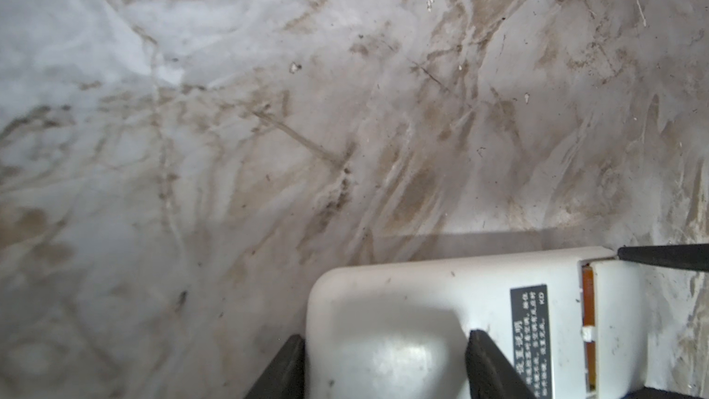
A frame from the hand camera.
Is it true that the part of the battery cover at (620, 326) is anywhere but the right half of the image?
No
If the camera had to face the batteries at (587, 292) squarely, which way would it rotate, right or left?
Right
